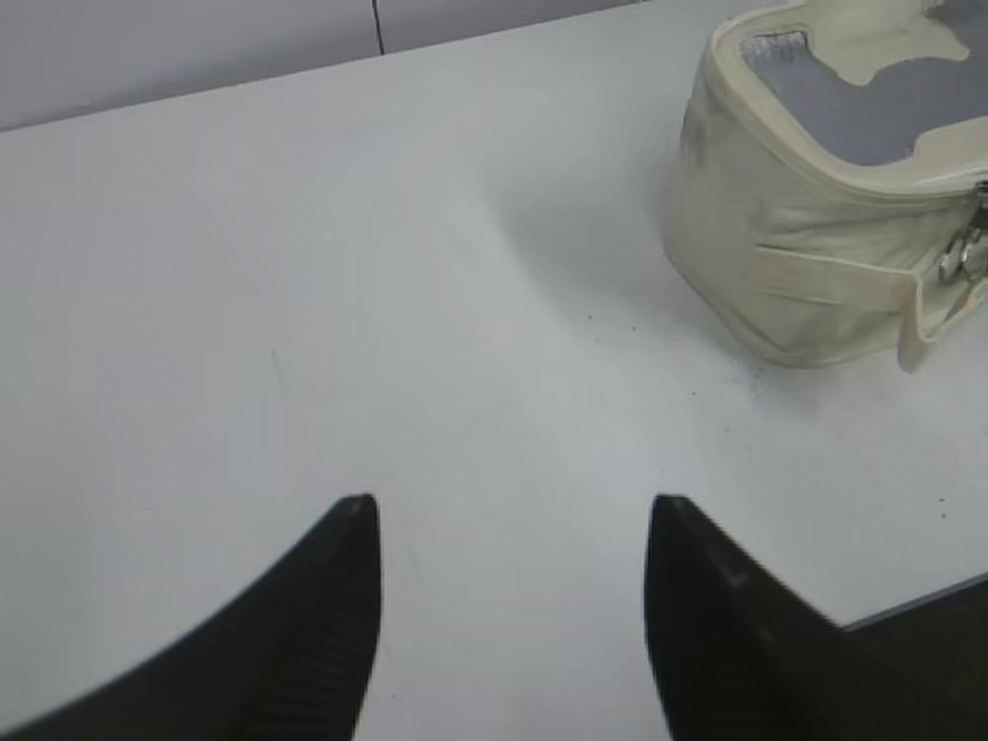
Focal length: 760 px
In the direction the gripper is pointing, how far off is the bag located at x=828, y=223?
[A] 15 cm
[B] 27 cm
B
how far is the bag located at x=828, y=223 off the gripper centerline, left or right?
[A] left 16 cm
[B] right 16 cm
B
